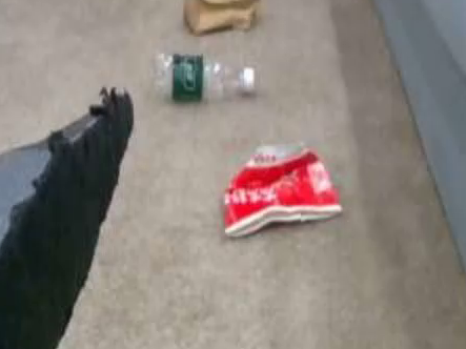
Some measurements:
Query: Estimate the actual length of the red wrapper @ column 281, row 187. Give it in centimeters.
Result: 15.5 centimeters.
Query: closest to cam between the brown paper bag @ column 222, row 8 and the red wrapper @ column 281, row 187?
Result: The red wrapper.
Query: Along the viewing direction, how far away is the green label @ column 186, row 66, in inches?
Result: 35.7 inches.
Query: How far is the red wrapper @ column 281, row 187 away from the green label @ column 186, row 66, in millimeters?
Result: 284 millimeters.
